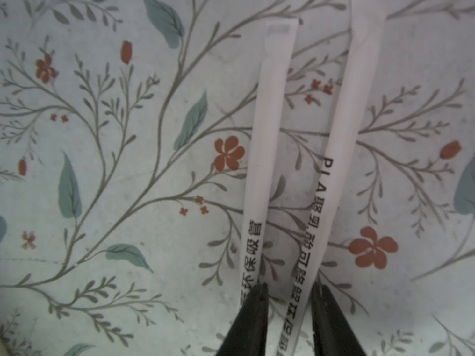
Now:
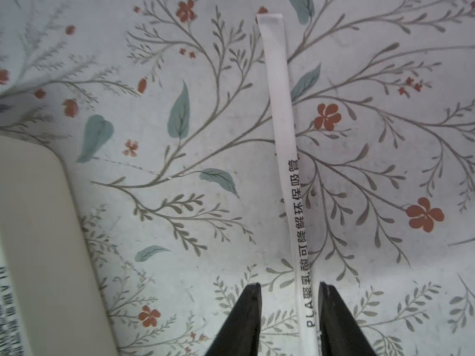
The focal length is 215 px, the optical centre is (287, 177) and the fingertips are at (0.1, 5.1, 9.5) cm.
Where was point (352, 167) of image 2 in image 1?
[272, 207]
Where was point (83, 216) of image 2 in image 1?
[1, 325]
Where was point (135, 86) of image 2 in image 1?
[15, 169]
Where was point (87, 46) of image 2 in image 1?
out of view
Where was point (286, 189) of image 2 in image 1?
[202, 251]
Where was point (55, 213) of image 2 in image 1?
out of view
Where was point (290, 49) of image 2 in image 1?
[167, 83]
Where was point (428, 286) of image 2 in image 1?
[396, 336]
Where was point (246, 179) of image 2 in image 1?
[155, 249]
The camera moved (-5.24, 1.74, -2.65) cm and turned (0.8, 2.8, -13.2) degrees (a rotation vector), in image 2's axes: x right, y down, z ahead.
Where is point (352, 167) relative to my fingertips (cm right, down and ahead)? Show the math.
In image 1: (272, 207)
Lens distortion: small
Corrected for the turn = (272, 207) rotated by (-0.8, -2.8, 13.2) degrees = (255, 205)
Parallax in x = 255 − 352 = -97 px
Pixels from centre = 255 − 287 = -32 px
Depth = (focal length × move right − pixels from centre × move ahead) ÷ parallax = (215 × (-5.24) − (-32) × (-2.65)) ÷ (-97) = (-1126.6 − 84.8) ÷ (-97) = -1211.4 ÷ (-97) = 12.5 cm
Right of the camera = (x − centre x) × depth ÷ focal length = (352 − 287) × 12.5 ÷ 215 = 3.8 cm
Down from the camera = (y − centre y) × depth ÷ focal length = (167 − 177) × 12.5 ÷ 215 = -0.6 cm
From the fingertips = (right, down, depth) − fingertips = (3.8, -0.6, 12.5) − (0.1, 5.1, 9.5) = (3.7, -5.7, 3.0) cm
If I closed now, would that point be between the fingertips? no
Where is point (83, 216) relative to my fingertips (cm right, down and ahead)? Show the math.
In image 1: (1, 325)
Lens distortion: small
Corrected for the turn = (1, 325) rotated by (-0.8, -2.8, 13.2) degrees = (-62, 264)
Parallax in x = -62 − 83 = -145 px
Pixels from centre = -62 − 287 = -349 px
Depth = (focal length × move right − pixels from centre × move ahead) ÷ parallax = (215 × (-5.24) − (-349) × (-2.65)) ÷ (-145) = (-1126.6 − 924.85) ÷ (-145) = -2051.45 ÷ (-145) = 14.1 cm
Right of the camera ≈ -13.5 cm
Down from the camera ≈ 2.4 cm
From the fingertips = (right, down, depth) − fingertips = (-13.5, 2.4, 14.1) − (0.1, 5.1, 9.5) = (-13.6, -2.7, 4.6) cm
If I closed now, would that point be between the fingertips? no
